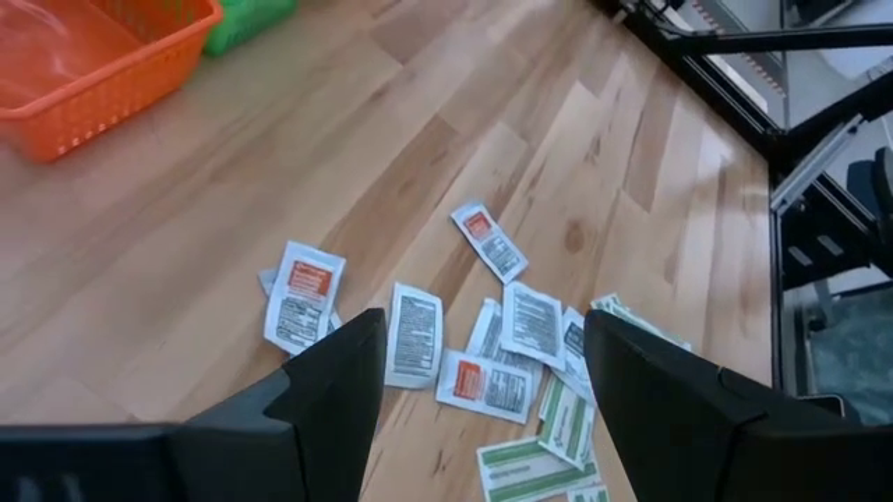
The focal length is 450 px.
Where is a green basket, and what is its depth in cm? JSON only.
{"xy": [240, 23], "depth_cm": 27.1}
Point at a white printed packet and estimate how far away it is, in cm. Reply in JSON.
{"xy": [491, 243], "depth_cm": 32.9}
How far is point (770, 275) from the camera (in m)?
0.514
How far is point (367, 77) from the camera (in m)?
0.342
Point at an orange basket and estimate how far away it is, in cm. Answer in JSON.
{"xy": [98, 55], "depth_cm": 24.7}
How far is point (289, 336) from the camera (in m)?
0.230
